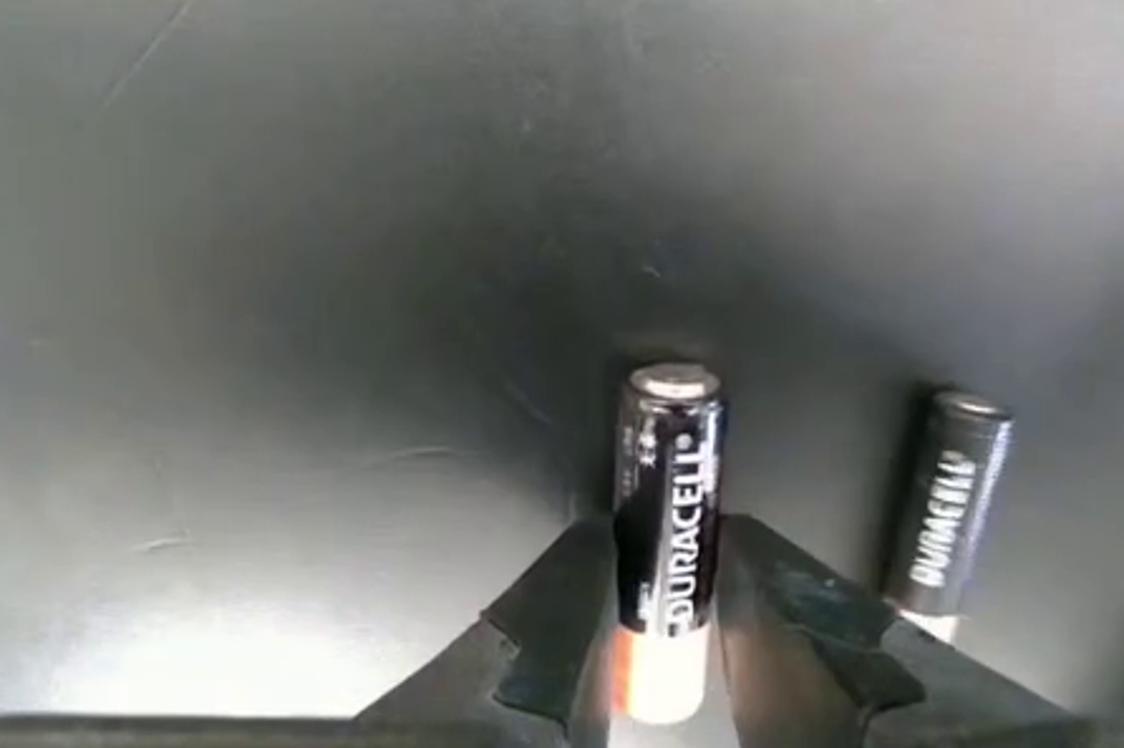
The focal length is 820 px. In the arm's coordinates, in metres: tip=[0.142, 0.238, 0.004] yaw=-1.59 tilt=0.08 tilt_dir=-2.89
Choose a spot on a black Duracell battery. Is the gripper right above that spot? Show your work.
Black Duracell battery: pixel (666, 532)
Going straight down, the gripper lands at: (659, 551)
Gap right in the image ≈ 0.000 m
Gap up in the image ≈ 0.007 m
Image right, in the arm's axes = (cos(yaw), sin(yaw)) = (cos(-1.59), sin(-1.59)) = (-0.019, -1.000)
Image up, in the arm's axes = (-sin(yaw), cos(yaw)) = (1.000, -0.019)
Move = gap right × image right + gap up × image up = 0.000 × (-0.019, -1.000) + 0.007 × (1.000, -0.019) = (0.007, 0.000) m
New position = tip + move = (0.142, 0.238) + (0.007, 0.000) = (0.149, 0.238) m
Length of the move = √(0.007² + 0.000²) = 0.007 m
Lined up (within 0.02 m)? 0.007 < 0.02, so yes
